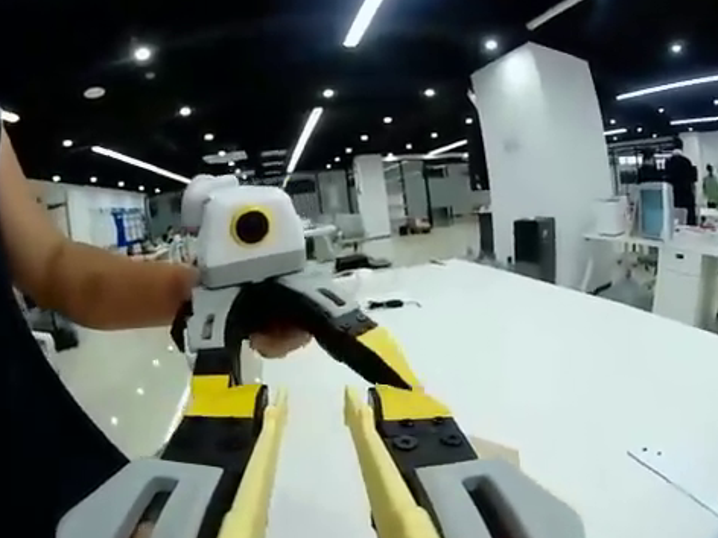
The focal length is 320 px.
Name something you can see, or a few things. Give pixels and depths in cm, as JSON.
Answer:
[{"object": "white pillar", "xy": [542, 163], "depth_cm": 250.9}]

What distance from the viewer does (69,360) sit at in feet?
7.73

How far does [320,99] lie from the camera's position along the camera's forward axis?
3.69 m

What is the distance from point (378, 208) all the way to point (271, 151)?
83.14 inches

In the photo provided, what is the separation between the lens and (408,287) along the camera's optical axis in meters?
1.53

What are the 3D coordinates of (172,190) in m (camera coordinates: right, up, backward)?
(-3.290, 1.371, -4.911)

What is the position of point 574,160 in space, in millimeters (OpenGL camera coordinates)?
(2011, 934, -2350)

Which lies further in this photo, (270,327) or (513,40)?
(513,40)

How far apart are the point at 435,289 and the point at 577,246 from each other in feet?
6.32

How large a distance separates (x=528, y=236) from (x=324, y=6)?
2.59 m

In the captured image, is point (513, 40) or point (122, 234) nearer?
point (513, 40)

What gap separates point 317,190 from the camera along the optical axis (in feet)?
18.30

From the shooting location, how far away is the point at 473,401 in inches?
24.14

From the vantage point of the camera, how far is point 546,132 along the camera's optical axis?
234.2 centimetres

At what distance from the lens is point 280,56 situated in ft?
8.50

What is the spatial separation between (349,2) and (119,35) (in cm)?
193.5

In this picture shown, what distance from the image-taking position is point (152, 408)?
1822 millimetres

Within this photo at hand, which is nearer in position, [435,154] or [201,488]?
[201,488]
